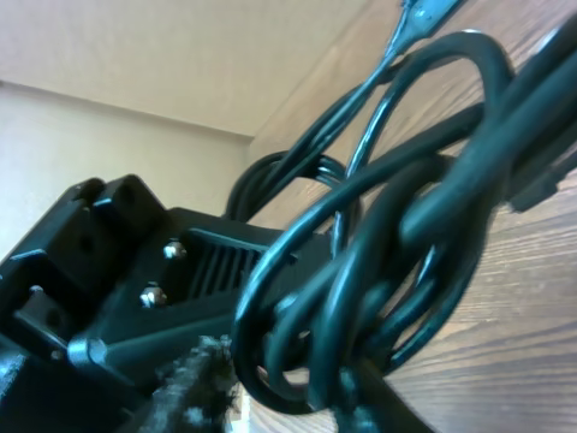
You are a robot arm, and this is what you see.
Judging from the image, how far is the point at (x=138, y=21) from the point at (x=180, y=78)?
a) 0.171 m
b) 0.100 m
a
How far off is the point at (x=130, y=331) from the point at (x=93, y=232)?
a) 0.015 m
b) 0.041 m
c) 0.025 m
d) 0.009 m
b
Work out how much farther the point at (x=180, y=78) lies from the camera than the point at (x=37, y=402) does.
a) 0.297 m
b) 0.186 m
c) 0.473 m
d) 0.752 m
d
How far is the point at (x=224, y=175) from where the picture was taken?
a) 1.893 m
b) 1.133 m
b
